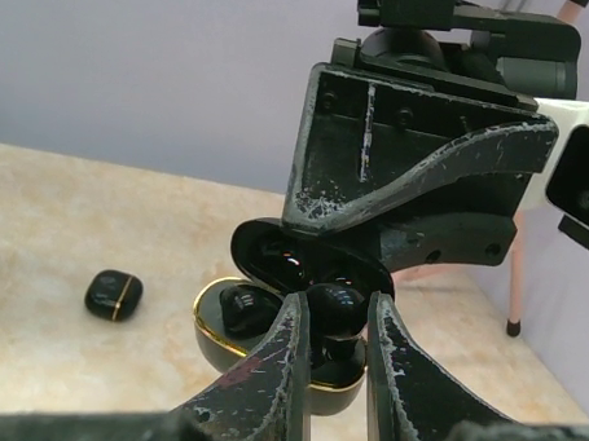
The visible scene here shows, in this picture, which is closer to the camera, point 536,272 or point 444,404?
point 444,404

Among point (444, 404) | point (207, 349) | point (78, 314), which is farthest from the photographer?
point (78, 314)

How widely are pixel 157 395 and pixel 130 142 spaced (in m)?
0.426

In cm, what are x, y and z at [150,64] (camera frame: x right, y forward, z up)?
(-17.9, 73.8, 19.8)

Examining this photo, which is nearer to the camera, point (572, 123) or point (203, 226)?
point (572, 123)

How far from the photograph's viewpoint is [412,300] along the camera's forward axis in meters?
0.744

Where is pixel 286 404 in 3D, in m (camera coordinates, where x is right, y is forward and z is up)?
(-0.001, 0.083, -0.027)

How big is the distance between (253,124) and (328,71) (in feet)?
2.072

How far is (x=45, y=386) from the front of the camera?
1.418 feet

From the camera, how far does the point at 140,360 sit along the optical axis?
19.06 inches

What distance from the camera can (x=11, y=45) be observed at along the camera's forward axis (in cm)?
68.0

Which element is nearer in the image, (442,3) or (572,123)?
(572,123)

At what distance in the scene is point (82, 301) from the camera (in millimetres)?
518

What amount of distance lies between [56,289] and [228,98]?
0.382 m

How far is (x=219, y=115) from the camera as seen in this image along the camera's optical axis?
0.808m

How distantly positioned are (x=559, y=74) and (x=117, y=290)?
398 millimetres

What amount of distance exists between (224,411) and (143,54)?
714mm

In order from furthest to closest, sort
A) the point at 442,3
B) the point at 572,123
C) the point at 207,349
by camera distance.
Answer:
the point at 442,3, the point at 572,123, the point at 207,349

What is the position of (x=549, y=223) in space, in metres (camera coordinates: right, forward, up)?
(0.367, 0.768, -0.004)

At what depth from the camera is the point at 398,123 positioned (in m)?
0.216

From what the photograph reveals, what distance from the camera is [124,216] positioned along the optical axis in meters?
0.649

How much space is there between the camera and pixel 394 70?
0.224 m

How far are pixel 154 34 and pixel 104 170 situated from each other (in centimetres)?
17.9
